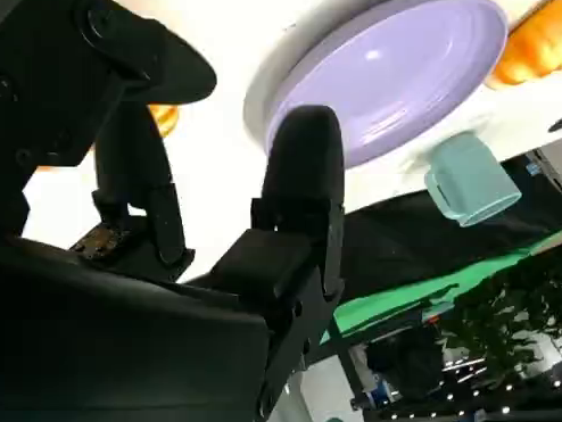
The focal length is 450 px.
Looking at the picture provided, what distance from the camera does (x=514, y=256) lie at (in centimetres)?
112.3

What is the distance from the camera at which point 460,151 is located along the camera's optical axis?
525 mm

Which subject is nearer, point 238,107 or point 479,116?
point 238,107

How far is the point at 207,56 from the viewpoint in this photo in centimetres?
25.4

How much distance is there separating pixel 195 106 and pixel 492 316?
4.577 m

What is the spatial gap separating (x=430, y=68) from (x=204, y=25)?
203mm

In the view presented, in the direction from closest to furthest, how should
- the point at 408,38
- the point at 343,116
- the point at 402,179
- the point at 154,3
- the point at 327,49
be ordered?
the point at 154,3 < the point at 327,49 < the point at 408,38 < the point at 343,116 < the point at 402,179

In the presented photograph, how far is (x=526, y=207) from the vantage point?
3.594 ft

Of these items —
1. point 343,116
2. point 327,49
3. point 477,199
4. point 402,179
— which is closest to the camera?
point 327,49

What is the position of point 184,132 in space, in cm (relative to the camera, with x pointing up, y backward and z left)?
(5.5, -31.3, 6.7)

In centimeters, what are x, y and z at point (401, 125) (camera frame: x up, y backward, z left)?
(7.8, -41.1, -11.0)

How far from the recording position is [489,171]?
0.510 metres

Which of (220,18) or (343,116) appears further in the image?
(343,116)

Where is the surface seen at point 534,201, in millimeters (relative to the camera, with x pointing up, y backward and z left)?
(23, -1106, -629)

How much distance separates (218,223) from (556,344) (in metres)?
4.892

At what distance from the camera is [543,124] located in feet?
2.062

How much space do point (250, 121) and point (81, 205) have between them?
0.146 m

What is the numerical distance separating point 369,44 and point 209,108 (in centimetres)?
11.5

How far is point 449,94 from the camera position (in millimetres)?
383

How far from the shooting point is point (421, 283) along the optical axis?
98.4 cm

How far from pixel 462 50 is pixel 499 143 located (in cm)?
33.7

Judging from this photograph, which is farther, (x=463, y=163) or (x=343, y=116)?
(x=463, y=163)

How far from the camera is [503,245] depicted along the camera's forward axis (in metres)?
1.050
